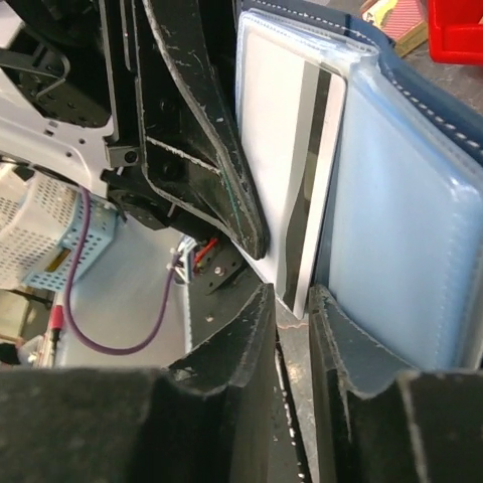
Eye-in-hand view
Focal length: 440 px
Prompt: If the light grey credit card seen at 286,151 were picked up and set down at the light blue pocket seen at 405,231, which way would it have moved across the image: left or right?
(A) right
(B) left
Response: A

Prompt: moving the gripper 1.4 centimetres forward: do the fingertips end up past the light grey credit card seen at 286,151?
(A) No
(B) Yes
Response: A

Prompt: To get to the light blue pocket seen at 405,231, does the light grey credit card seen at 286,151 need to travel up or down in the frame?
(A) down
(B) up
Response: A

